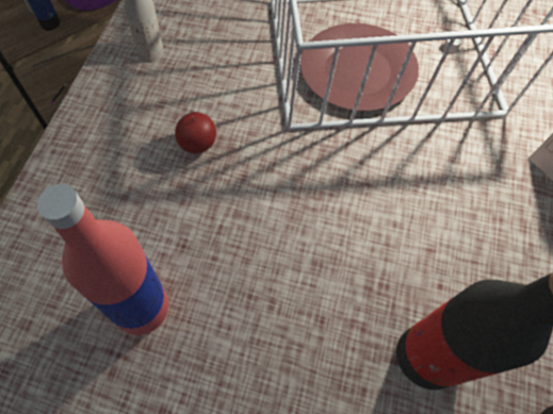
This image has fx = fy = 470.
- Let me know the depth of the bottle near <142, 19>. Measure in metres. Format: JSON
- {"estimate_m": 0.708}
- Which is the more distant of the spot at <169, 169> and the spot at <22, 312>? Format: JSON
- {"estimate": "spot at <169, 169>"}
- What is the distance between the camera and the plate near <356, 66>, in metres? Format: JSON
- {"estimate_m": 0.798}
